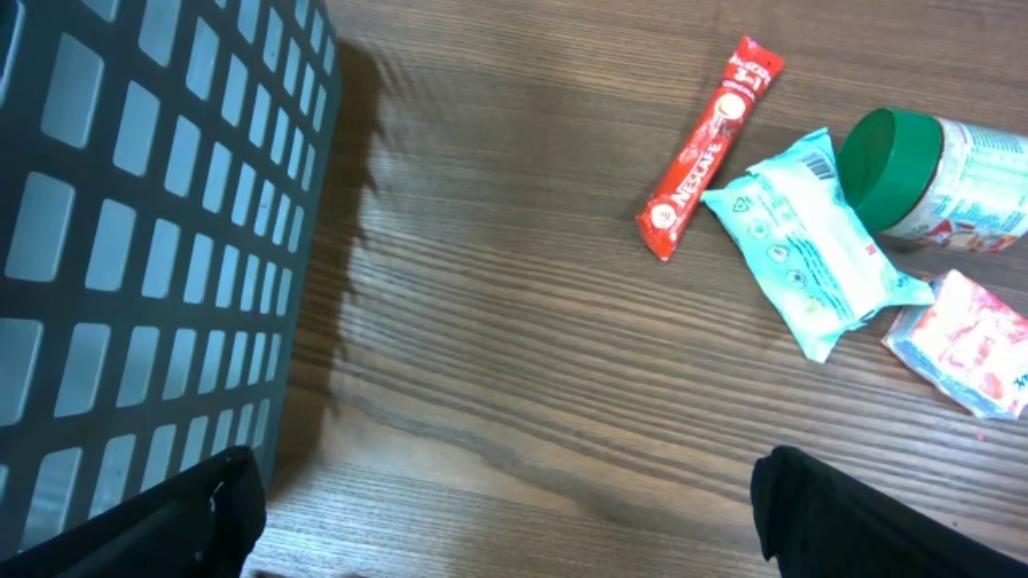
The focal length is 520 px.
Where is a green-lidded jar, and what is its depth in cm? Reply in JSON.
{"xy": [934, 170], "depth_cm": 26.5}
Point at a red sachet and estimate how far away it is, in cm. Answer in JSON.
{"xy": [755, 66], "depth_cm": 33.3}
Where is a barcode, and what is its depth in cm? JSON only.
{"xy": [815, 161], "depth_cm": 30.1}
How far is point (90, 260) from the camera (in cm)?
14.4
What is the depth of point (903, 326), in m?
0.305
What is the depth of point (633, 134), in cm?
34.5
